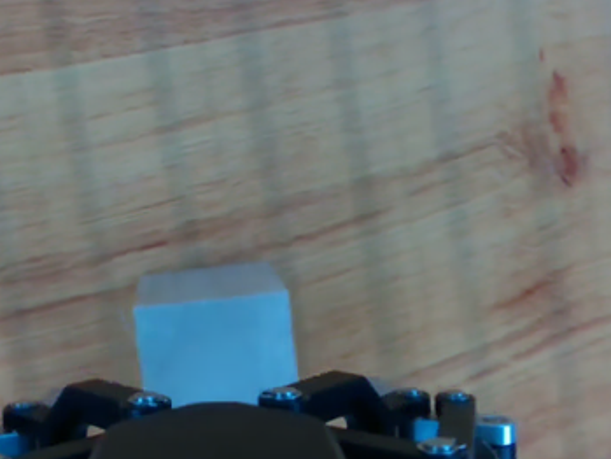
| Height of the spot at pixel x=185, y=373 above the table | 0.077 m |
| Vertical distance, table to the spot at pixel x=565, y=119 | 0.000 m |
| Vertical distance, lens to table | 0.347 m |
